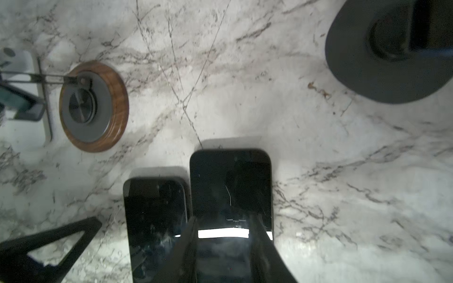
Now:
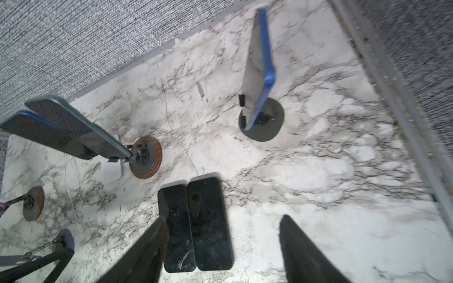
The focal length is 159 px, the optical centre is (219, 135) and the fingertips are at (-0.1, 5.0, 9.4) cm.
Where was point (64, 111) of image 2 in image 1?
out of view
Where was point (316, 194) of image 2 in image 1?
out of view
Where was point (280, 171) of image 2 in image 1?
[426, 185]
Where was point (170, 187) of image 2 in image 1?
[150, 179]
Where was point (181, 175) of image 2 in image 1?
[170, 155]
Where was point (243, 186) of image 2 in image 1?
[316, 203]
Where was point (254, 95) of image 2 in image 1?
out of view
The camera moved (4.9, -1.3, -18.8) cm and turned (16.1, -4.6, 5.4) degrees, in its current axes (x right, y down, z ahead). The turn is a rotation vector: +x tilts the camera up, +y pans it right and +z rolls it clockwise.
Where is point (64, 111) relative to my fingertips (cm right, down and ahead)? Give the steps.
Match in image 1: out of view, so can't triangulate
Depth by eye: about 21.5 cm
Right of the camera: about -21.1 cm
Down from the camera: about -3.1 cm
From the fingertips = (right, down, depth) - fingertips = (-21.1, -3.1, 21.5) - (-0.1, 5.0, 9.4) = (-21.0, -8.1, 12.1) cm
Would closing now pinch that exact spot? no
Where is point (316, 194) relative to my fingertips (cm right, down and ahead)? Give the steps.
Match in image 1: out of view, so can't triangulate
Depth by eye: about 25.2 cm
Right of the camera: about 15.4 cm
Down from the camera: about 8.8 cm
From the fingertips = (right, down, depth) - fingertips = (15.4, 8.8, 25.2) - (-0.1, 5.0, 9.4) = (15.5, 3.8, 15.8) cm
Would closing now pinch that exact spot? no
